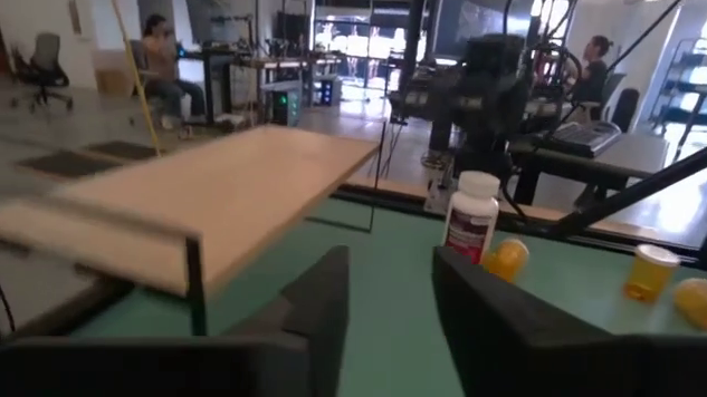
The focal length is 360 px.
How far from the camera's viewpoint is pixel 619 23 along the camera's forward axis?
9.665ft

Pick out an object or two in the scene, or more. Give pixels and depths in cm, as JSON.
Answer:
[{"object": "white bottle", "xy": [470, 215], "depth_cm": 46.8}]

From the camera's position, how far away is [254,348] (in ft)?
0.12

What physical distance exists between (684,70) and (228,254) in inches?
148.92

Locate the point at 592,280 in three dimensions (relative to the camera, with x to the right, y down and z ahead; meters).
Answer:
(0.337, 0.116, 0.500)

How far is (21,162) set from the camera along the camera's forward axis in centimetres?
304.9

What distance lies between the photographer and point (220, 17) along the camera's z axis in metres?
4.13

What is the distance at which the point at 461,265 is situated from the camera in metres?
0.09

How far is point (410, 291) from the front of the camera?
1.492ft

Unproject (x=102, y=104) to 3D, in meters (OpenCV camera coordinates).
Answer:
(-3.424, -1.286, 4.929)

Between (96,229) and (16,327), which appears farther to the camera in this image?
(16,327)

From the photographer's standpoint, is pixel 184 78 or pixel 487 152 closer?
pixel 487 152

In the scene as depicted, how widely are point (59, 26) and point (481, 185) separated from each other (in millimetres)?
5533

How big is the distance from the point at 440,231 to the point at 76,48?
5368 mm

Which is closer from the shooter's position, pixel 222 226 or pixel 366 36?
pixel 222 226

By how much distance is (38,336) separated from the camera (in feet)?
1.06

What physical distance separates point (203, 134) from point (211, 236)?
173.30 inches

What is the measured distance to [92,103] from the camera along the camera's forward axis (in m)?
4.97
